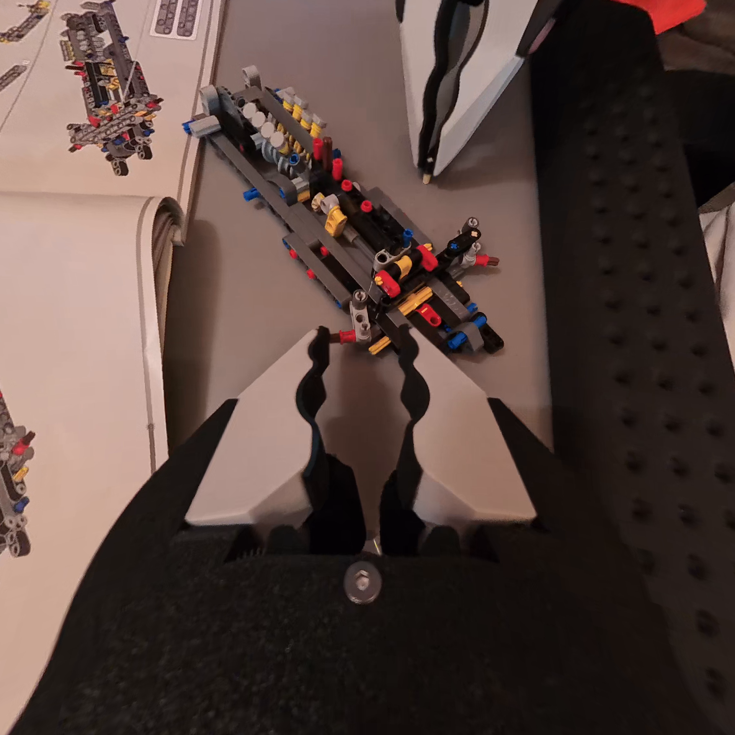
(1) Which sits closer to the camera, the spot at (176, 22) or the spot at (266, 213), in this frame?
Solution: Between the spot at (176, 22) and the spot at (266, 213), the lens is nearest to the spot at (266, 213).
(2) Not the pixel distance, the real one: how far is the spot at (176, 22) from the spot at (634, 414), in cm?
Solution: The spot at (176, 22) and the spot at (634, 414) are 39.1cm apart.
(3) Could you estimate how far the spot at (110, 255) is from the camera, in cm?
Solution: The range from the camera to the spot at (110, 255) is 14.6cm.
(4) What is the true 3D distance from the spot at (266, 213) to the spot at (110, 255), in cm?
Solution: The vector from the spot at (266, 213) to the spot at (110, 255) has a length of 8.6cm.
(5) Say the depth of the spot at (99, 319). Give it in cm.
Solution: The photo places the spot at (99, 319) at a depth of 14.4cm.
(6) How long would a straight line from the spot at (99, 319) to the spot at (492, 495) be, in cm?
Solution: The distance from the spot at (99, 319) to the spot at (492, 495) is 17.8cm.
